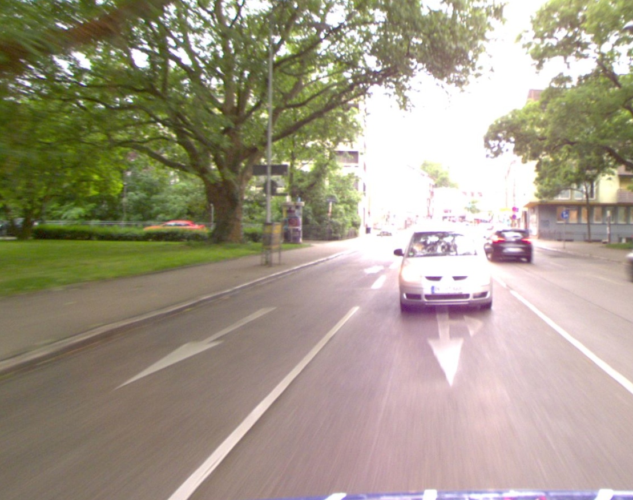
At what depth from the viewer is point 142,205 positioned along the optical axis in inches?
1933

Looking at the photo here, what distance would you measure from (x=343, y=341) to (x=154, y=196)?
138 ft

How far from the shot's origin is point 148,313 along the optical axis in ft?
34.1

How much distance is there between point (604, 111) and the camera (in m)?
25.5

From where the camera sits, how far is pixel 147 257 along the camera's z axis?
21.4m

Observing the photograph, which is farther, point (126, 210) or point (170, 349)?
point (126, 210)

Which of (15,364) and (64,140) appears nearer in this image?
(15,364)

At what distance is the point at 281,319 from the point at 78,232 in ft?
107

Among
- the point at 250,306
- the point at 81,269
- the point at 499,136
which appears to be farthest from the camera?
the point at 499,136

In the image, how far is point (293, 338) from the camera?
323 inches

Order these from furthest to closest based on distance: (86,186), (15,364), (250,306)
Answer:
(86,186) → (250,306) → (15,364)

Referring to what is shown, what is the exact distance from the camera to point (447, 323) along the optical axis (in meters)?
8.63

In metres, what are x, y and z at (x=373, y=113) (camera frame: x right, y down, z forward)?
(3.90, -8.74, 32.88)

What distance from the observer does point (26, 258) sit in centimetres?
2098

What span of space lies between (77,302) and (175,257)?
9.48 metres

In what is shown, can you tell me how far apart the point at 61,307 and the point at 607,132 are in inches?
1290

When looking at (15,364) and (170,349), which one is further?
(170,349)

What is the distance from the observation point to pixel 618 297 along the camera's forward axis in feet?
34.3

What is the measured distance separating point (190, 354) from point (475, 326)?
4253 mm

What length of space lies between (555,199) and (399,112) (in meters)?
24.7

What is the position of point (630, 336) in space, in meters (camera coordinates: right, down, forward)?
(4.57, 1.27, 6.77)

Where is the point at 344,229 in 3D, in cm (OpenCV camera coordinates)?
(287, -175, 4491)

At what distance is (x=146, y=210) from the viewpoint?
48362 millimetres
